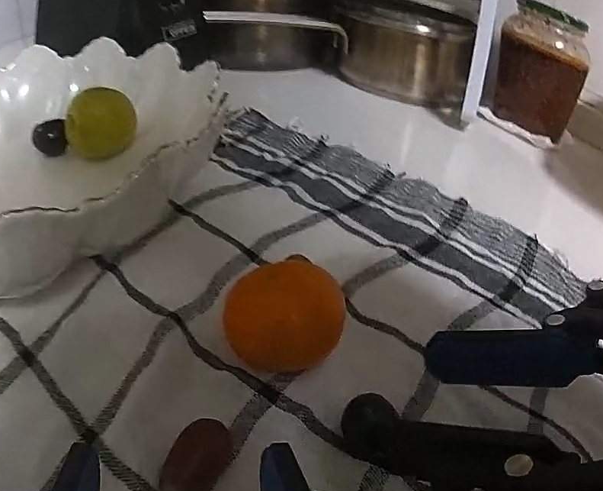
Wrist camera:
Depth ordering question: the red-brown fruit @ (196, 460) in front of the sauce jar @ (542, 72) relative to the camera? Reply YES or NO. YES
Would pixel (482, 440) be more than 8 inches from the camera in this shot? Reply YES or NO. NO
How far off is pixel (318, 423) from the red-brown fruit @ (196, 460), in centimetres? around 5.0 centimetres
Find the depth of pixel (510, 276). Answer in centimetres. around 25.5 centimetres
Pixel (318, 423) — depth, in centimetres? around 16.4 centimetres
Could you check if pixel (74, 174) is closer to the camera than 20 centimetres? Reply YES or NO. NO
